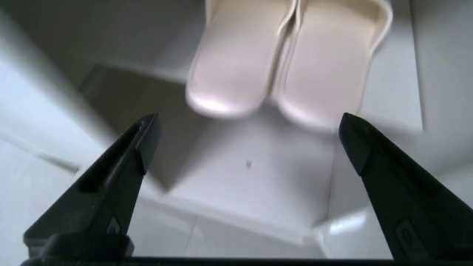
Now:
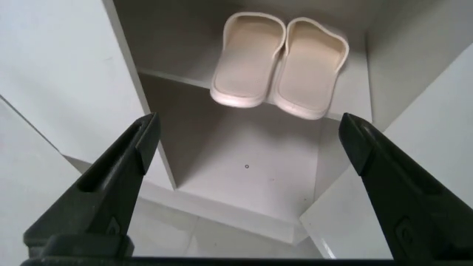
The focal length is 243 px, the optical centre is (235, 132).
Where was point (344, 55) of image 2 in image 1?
[384, 26]
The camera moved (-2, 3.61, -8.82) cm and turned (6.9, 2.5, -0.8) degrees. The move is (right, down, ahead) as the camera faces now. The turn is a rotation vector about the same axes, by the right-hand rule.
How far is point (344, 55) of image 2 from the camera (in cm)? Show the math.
In image 1: (384, 26)
Lens distortion: small
Corrected for the turn = (384, 26) rotated by (-6.9, -2.5, 0.8) degrees = (365, 63)
Shift in x = 365 − 344 = 21 px
Pixels from centre = 365 − 235 = 130 px
Depth = (focal length × move right − pixels from centre × move ahead) / shift = (243 × (-2) − 130 × (-8.82)) / 21 = (-486 − (-1146.6)) / 21 = 660.6 / 21 = 31.5 cm
